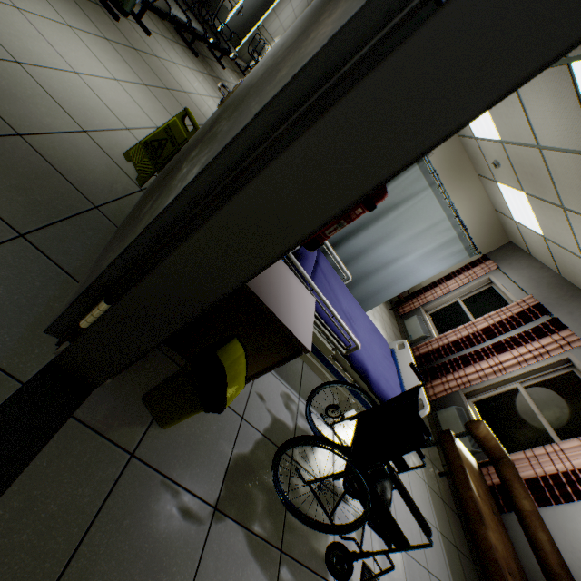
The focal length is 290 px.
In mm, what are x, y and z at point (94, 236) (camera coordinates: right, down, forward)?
(-1117, -309, 1659)

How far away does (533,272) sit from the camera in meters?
6.15

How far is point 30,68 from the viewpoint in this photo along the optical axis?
75.9 inches

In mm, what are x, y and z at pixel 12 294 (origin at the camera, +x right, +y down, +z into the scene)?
(-1149, 17, 1199)

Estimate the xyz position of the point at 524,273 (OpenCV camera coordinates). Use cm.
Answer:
(506, -36, 629)

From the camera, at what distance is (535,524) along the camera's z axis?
10.6 feet

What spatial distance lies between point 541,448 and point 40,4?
7085 millimetres

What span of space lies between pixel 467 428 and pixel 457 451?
0.32 m

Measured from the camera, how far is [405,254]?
11.1 feet

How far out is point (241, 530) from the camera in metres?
1.46

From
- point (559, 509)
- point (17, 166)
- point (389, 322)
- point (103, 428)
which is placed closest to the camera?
point (103, 428)

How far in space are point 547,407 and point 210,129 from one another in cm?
585

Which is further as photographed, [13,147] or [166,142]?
[166,142]

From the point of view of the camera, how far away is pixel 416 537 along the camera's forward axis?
9.16ft

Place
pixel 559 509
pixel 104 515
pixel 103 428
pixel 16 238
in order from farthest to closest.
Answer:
pixel 559 509 > pixel 16 238 > pixel 103 428 > pixel 104 515

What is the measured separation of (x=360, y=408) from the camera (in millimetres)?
2469

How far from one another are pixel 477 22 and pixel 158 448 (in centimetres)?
175

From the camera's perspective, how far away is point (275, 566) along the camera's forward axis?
1.50m

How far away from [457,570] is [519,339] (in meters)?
3.71

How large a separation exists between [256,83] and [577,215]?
16.2 ft

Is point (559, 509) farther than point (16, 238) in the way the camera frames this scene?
Yes

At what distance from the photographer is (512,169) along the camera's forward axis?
4.89 m

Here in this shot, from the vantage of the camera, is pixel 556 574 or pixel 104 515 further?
pixel 556 574
